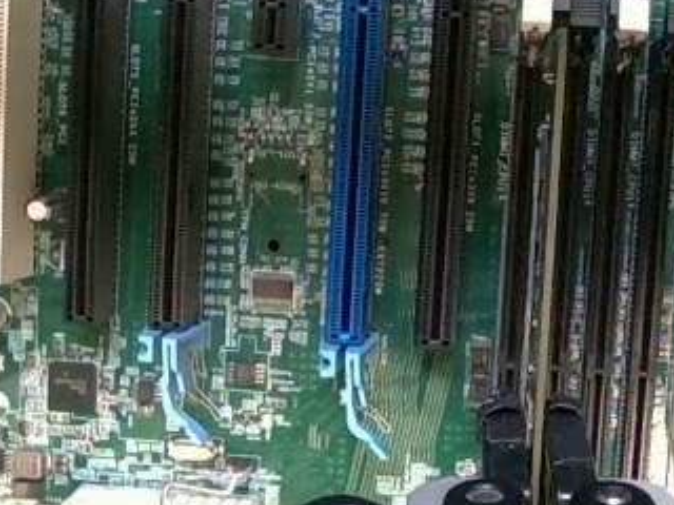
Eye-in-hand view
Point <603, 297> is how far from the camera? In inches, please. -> about 7.3 inches
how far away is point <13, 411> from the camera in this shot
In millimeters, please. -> about 217 millimeters
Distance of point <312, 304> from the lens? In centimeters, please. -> about 20.1 centimeters
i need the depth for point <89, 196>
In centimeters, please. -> about 19.8 centimeters
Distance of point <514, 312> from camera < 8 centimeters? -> no
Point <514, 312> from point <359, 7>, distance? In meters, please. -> about 0.078 meters
